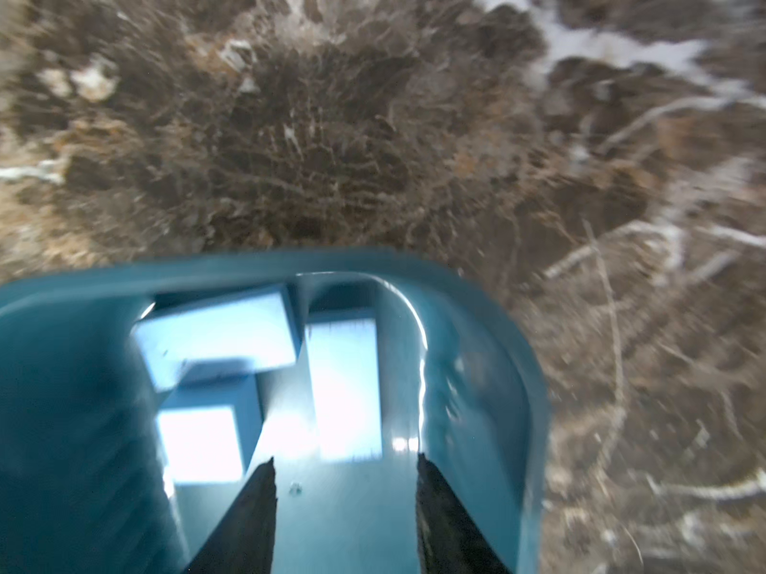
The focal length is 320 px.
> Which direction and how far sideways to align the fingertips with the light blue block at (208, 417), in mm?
left 50
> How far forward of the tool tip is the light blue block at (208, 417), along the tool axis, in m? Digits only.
0.025
